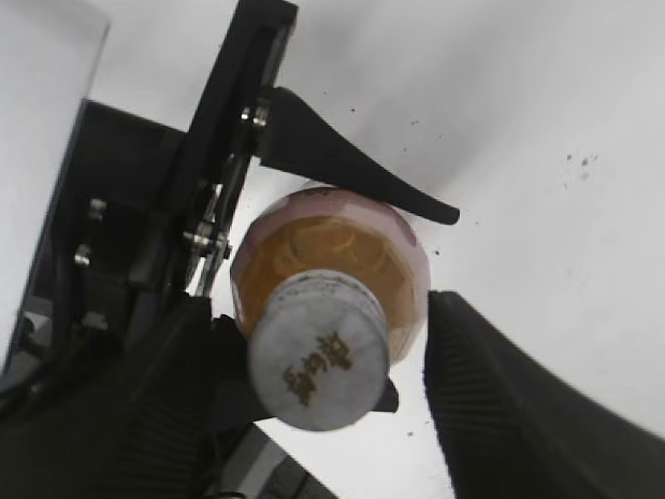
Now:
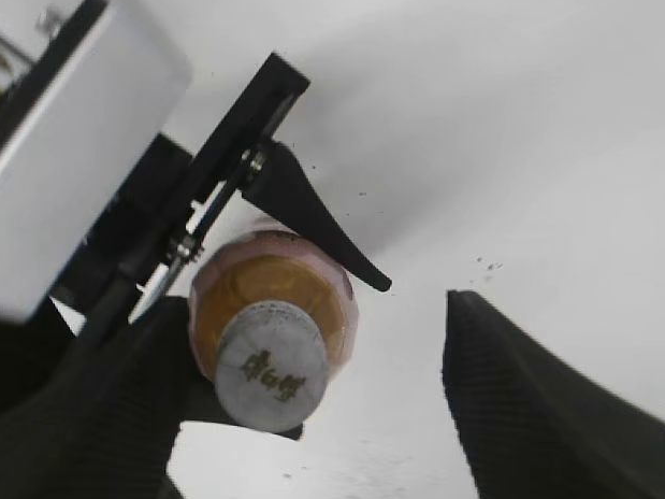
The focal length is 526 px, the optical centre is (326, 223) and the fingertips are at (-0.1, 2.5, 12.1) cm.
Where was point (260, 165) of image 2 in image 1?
[264, 120]
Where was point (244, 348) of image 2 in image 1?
[278, 337]
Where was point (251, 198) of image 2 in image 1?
[266, 160]
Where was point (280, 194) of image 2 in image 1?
[298, 146]
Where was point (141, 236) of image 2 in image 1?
[144, 238]
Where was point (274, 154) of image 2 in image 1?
[277, 103]
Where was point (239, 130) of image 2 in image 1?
[230, 88]
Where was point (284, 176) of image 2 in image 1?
[295, 126]
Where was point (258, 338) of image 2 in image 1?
[290, 324]
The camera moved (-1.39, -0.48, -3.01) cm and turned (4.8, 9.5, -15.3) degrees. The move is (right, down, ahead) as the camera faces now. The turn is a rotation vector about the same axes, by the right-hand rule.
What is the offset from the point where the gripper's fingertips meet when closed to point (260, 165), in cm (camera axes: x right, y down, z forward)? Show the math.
Match in image 1: (264, 120)
Lens distortion: small
Corrected for the turn = (264, 120) rotated by (-4.8, -9.5, 15.3) degrees = (200, 138)
Parallax in x = 200 − 260 = -60 px
Pixels from centre = 200 − 326 = -126 px
Depth = (focal length × move right − pixels from centre × move ahead) / parallax = (526 × (-1.39) − (-126) × (-3.01)) / (-60) = (-731.14 − 379.26) / (-60) = -1110.4 / (-60) = 18.5 cm
Right of the camera = (x − centre x) × depth / focal length = (260 − 326) × 18.5 / 526 = -2.3 cm
Down from the camera = (y − centre y) × depth / focal length = (165 − 223) × 18.5 / 526 = -2.0 cm
From the fingertips = (right, down, depth) − fingertips = (-2.3, -2.0, 18.5) − (-0.1, 2.5, 12.1) = (-2.2, -4.5, 6.4) cm
If I closed now, would that point be between the fingertips? no
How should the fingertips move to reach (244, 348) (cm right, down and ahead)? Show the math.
Match in image 1: (278, 337)
Lens distortion: small
Corrected for the turn = (278, 337) rotated by (-4.8, -9.5, 15.3) degrees = (150, 359)
Parallax in x = 150 − 244 = -94 px
Pixels from centre = 150 − 326 = -176 px
Depth = (focal length × move right − pixels from centre × move ahead) / parallax = (526 × (-1.39) − (-176) × (-3.01)) / (-94) = (-731.14 − 529.76) / (-94) = -1260.9 / (-94) = 13.4 cm
Right of the camera = (x − centre x) × depth / focal length = (244 − 326) × 13.4 / 526 = -2.1 cm
Down from the camera = (y − centre y) × depth / focal length = (348 − 223) × 13.4 / 526 = 3.2 cm
From the fingertips = (right, down, depth) − fingertips = (-2.1, 3.2, 13.4) − (-0.1, 2.5, 12.1) = (-2.0, 0.7, 1.3) cm
If I closed now, would that point be between the fingertips? maybe
